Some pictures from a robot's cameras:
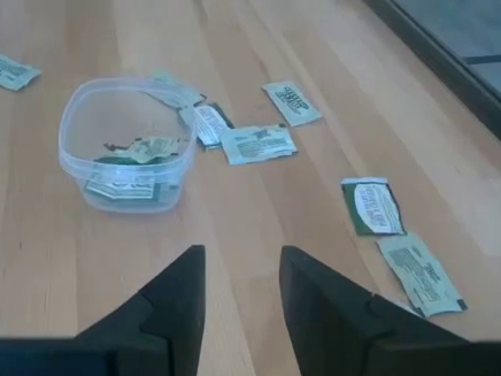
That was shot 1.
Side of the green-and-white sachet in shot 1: right.
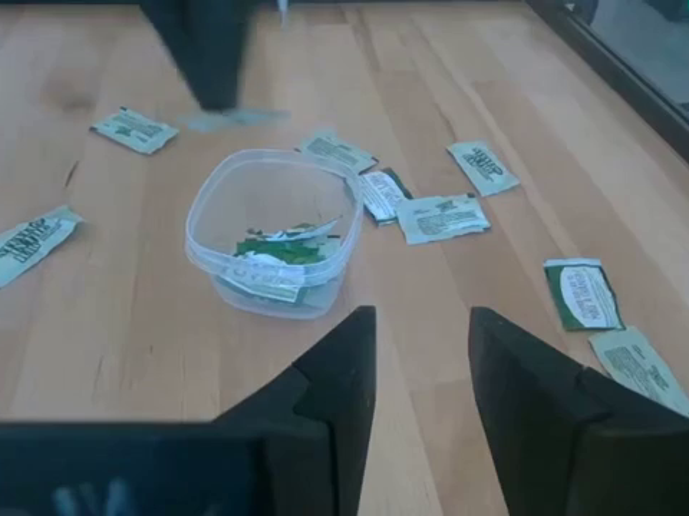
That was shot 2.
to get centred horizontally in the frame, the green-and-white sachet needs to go left.
